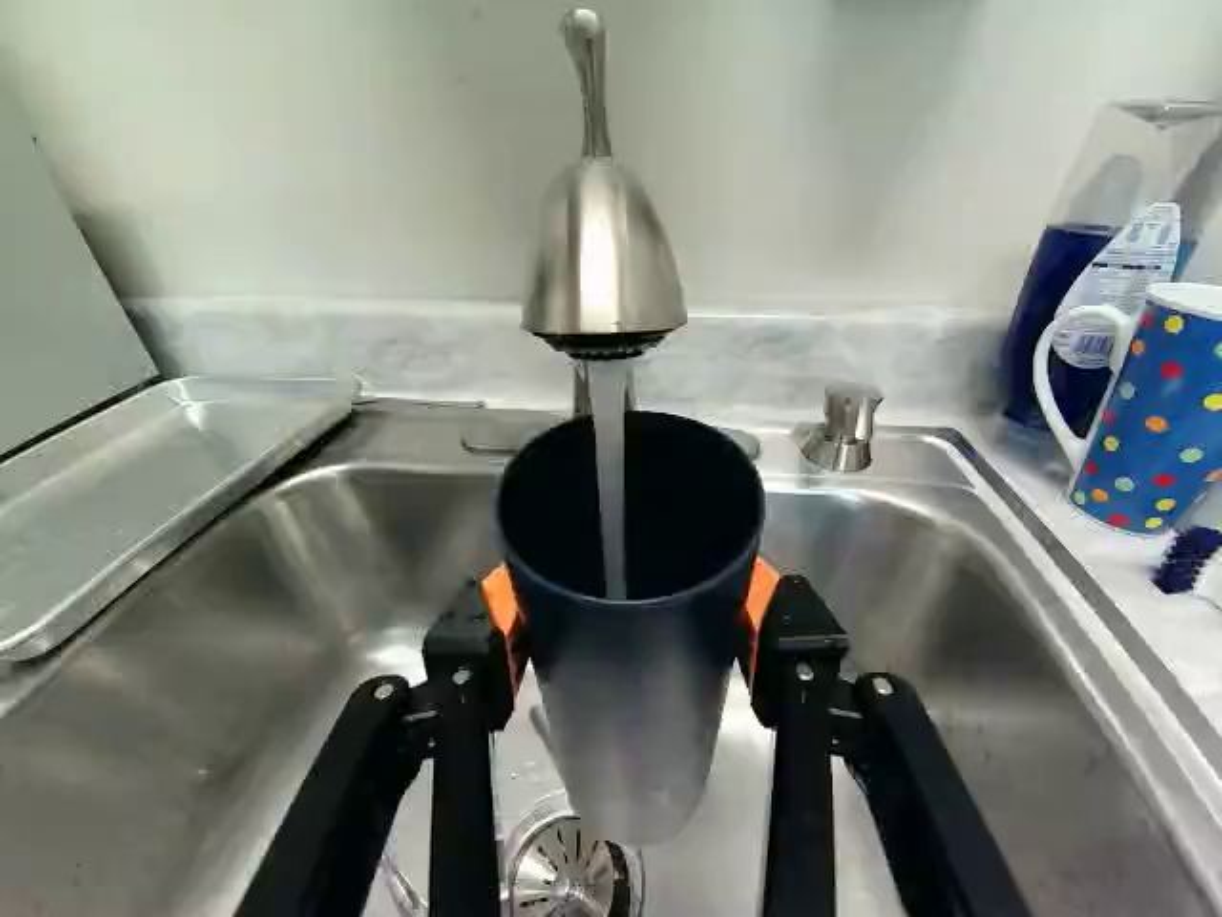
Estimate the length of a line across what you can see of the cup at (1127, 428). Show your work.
True span ≈ 14.4 cm
Opposite edges: (1127, 316), (1127, 532)
Span in pixels = 532 − 316 = 216 px
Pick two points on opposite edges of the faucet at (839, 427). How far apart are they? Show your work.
True span ≈ 6.7 cm
Opposite edges: (832, 468), (848, 385)
Span in pixels = √((848 − 832)² + (468 − 385)²) = 85 px
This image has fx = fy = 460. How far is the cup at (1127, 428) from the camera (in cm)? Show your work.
Depth = focal length × true span ÷ span in pixels = 460 × 14.4 ÷ 216 = 30.7 cm
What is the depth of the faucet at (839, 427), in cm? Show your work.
Depth = focal length × true span ÷ span in pixels = 460 × 6.7 ÷ 85 = 36.3 cm
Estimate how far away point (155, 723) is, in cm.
28.1
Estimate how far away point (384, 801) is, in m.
0.11
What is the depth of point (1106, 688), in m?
0.23
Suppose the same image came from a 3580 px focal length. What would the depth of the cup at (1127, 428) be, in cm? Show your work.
Depth = focal length × true span ÷ span in pixels = 3580 × 14.4 ÷ 216 = 238.7 cm
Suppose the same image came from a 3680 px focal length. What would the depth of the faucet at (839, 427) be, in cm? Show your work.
Depth = focal length × true span ÷ span in pixels = 3680 × 6.7 ÷ 85 = 290.1 cm
